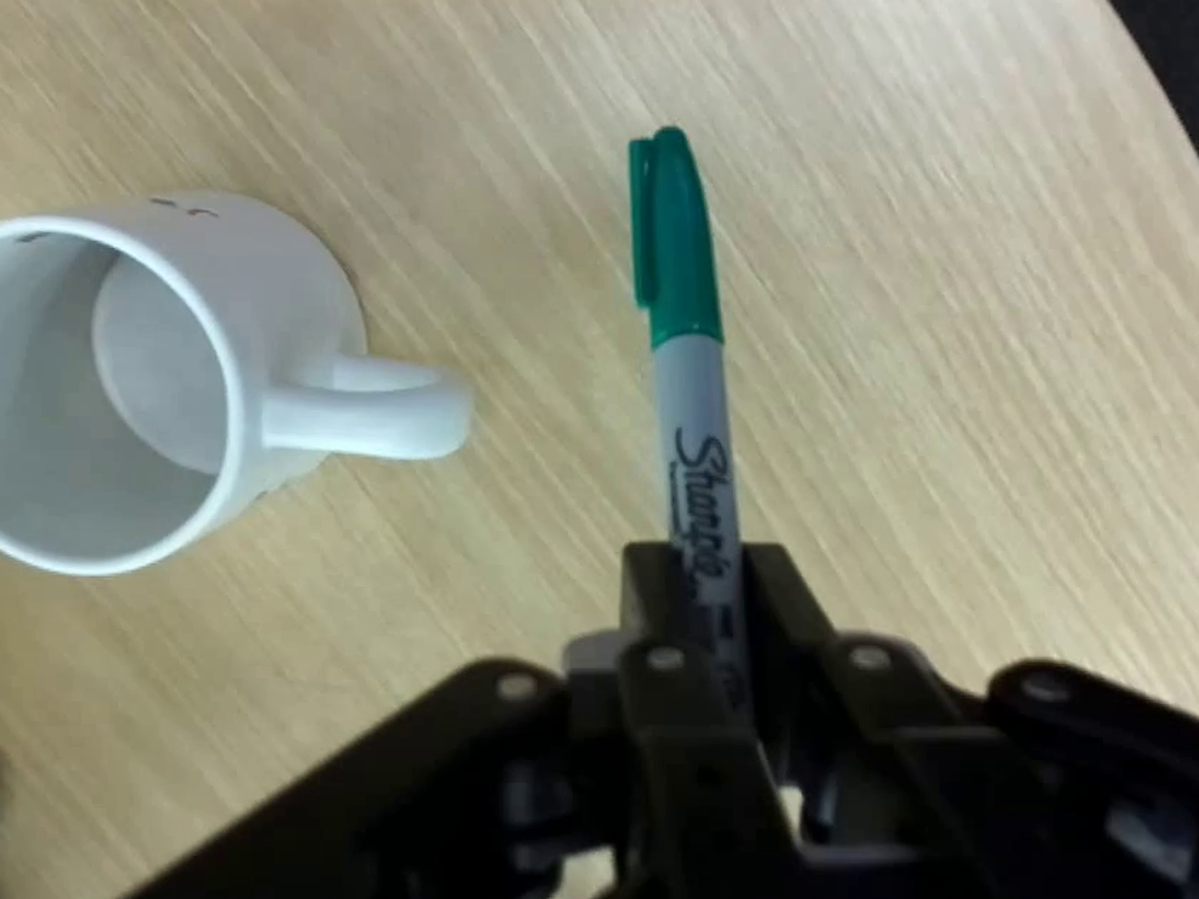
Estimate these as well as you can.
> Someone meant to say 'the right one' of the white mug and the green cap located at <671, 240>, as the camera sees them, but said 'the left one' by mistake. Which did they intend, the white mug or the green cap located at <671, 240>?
The green cap.
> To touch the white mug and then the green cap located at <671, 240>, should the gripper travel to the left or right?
Right.
